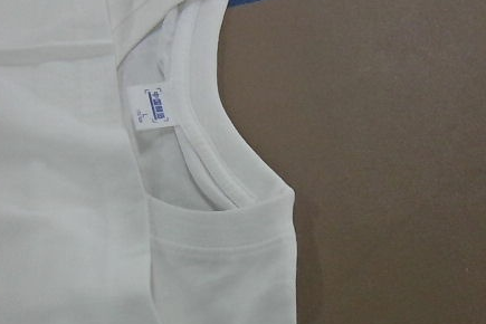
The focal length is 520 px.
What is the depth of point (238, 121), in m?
0.299
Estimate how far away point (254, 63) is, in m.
0.310
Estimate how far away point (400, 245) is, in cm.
26.0
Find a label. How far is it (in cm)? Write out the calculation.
Location: (146, 97)
Edges: (130, 109), (166, 104)
Size in the image = √((166 − 130)² + (109 − 104)²) = 36 px
Physical size ≈ 2.3 cm
Distance = focal length × physical size ÷ size in the image = 520 × 2.3 ÷ 36 = 33.2 cm
